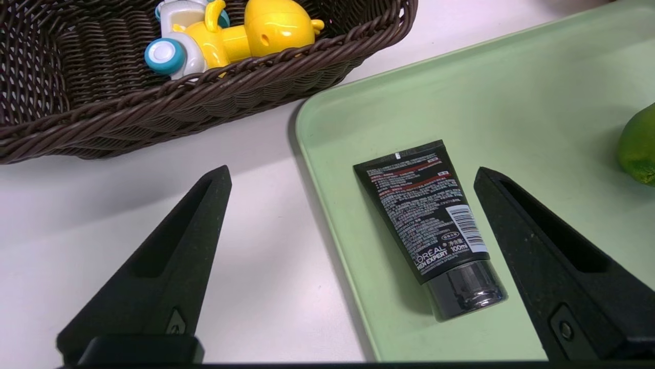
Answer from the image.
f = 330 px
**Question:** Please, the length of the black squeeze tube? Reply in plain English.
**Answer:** Around 5.1in long.

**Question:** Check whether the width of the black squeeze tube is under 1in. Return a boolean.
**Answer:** False

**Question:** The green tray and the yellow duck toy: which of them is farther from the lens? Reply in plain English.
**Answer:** That's the green tray.

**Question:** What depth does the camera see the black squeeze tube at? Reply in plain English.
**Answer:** Around 10.0in.

